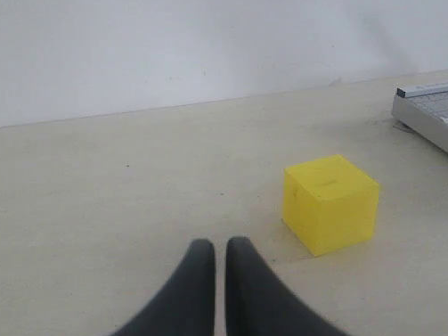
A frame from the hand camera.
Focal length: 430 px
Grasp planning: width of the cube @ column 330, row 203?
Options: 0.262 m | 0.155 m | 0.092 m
0.092 m
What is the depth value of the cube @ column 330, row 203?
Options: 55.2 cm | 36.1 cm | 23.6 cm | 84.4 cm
36.1 cm
